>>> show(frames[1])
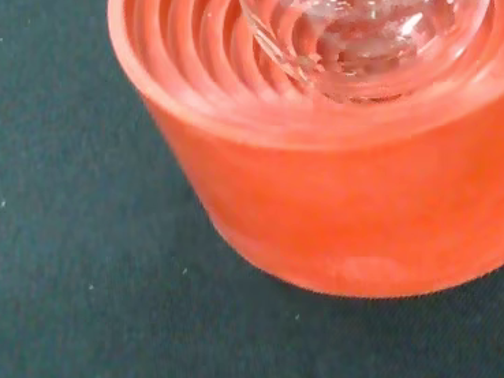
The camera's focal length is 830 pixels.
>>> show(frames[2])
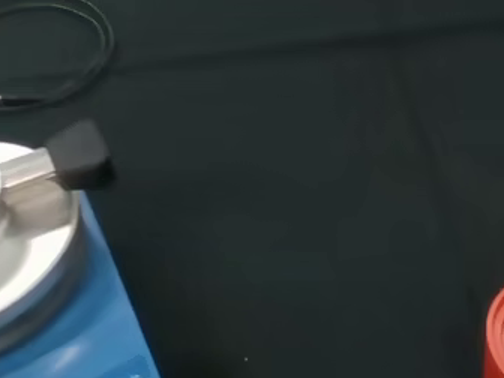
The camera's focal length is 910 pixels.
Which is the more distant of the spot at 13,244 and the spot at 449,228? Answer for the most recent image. The spot at 449,228
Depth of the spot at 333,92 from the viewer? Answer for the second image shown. 0.709 meters
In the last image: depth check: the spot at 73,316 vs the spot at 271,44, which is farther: The spot at 271,44
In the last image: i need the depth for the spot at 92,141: 0.519 meters
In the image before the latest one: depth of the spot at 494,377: 0.152 meters
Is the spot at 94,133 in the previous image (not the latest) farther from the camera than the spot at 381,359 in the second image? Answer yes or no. No
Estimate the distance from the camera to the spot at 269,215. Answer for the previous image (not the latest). 0.148 meters
